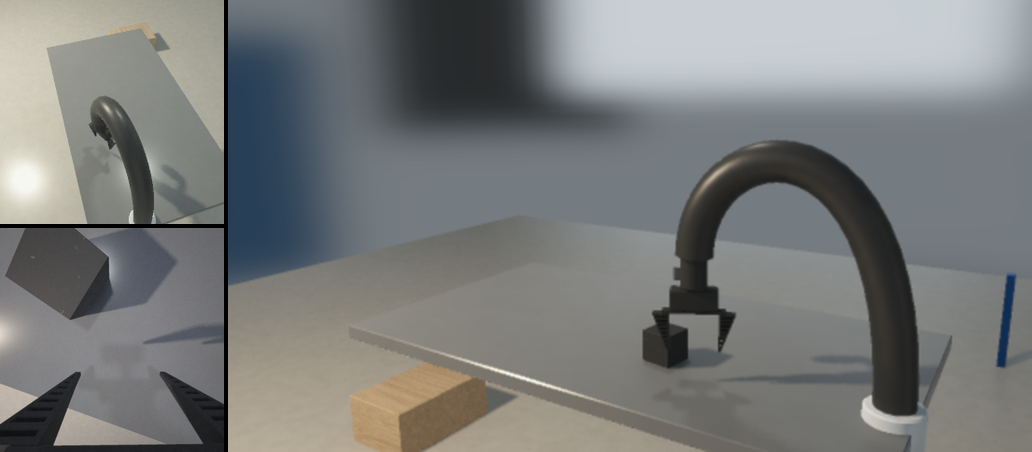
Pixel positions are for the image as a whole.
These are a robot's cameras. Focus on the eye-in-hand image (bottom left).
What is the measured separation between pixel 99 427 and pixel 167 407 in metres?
1.62

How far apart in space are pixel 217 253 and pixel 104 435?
6.346 ft

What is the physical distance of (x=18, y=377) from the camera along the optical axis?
6.91 inches

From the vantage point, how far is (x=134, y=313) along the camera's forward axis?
0.499 feet

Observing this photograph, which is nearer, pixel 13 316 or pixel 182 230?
pixel 182 230

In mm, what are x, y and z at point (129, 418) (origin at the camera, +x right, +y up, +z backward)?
(31, -141, -202)

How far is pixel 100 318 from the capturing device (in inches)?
6.02

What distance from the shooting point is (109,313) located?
0.497 feet

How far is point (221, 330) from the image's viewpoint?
0.16 metres

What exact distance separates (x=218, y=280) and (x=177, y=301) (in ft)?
0.18

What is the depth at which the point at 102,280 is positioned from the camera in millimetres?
116

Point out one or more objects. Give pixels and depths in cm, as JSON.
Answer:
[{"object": "cube", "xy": [60, 269], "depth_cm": 8.6}]

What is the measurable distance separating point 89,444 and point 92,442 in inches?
1.75

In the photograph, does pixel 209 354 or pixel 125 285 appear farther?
pixel 209 354

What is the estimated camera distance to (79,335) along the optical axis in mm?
159

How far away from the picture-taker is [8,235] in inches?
4.98

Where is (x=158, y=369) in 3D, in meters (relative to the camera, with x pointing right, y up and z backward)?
(0.073, -0.046, -0.176)

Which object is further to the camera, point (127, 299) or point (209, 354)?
point (209, 354)
